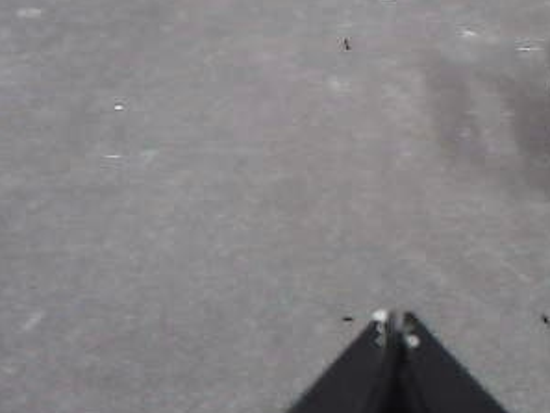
Tell me: the spot at (204, 258) or the spot at (456, 408), which is nearer the camera? Answer in a sentence.
Answer: Pretty sure it's the spot at (456, 408).
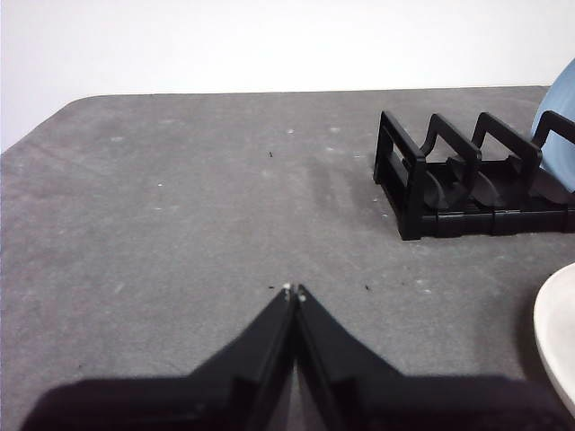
Tell me: the spot at (454, 63) or the spot at (445, 327), which is nearer the camera? Answer in a sentence.
Answer: Pretty sure it's the spot at (445, 327).
